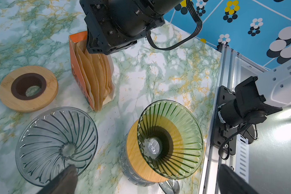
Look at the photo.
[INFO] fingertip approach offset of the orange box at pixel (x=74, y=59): 22cm
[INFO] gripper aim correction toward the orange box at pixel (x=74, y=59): 14cm to the left and 1cm up
